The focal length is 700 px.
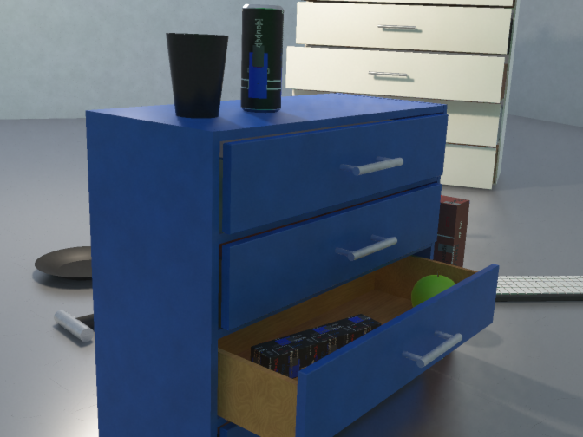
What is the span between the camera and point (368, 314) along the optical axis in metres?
1.131

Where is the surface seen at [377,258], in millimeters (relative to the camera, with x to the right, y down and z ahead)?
(126, 59, 1015)

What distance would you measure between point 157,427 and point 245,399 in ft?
0.507

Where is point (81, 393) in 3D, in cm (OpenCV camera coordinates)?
(-33.1, 27.5, 111.0)

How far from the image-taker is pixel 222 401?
0.818 meters

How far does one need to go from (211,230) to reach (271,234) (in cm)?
9.0

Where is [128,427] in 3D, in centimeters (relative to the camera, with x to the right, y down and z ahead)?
(-21.2, 27.3, 91.9)

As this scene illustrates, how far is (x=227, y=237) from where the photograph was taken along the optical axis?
772 millimetres

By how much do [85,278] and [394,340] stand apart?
3.044ft

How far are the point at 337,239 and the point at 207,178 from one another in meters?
0.247

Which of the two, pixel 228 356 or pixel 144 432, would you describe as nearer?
pixel 228 356

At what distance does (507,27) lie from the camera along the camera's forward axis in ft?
8.251

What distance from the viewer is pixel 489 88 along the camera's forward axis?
2487 mm

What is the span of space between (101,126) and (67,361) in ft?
1.770

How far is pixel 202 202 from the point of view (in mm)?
751

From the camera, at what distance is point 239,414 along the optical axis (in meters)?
0.803

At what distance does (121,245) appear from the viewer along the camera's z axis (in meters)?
0.858

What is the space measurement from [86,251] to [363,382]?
1102 mm

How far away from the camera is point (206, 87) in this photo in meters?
0.814
